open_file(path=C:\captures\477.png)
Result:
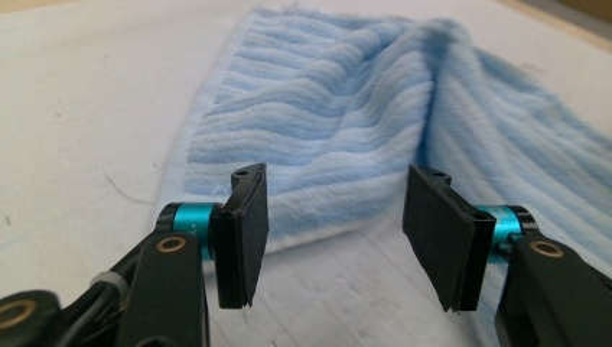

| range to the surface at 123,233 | 15 cm |
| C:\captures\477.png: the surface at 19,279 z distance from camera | 13 cm |
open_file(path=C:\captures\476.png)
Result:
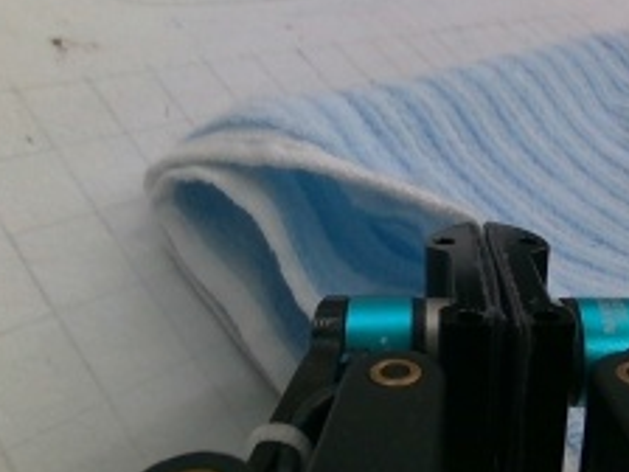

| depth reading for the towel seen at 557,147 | 23 cm |
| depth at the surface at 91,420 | 13 cm |
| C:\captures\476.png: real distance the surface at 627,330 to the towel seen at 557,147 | 16 cm |
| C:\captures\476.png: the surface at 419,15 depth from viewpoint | 29 cm |
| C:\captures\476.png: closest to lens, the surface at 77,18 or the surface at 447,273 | the surface at 447,273 |
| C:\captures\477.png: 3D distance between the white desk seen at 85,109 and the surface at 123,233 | 10 cm |
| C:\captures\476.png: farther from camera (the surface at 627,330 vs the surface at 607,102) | the surface at 607,102 |
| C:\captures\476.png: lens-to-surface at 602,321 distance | 8 cm |
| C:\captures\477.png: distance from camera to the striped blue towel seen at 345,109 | 21 cm |
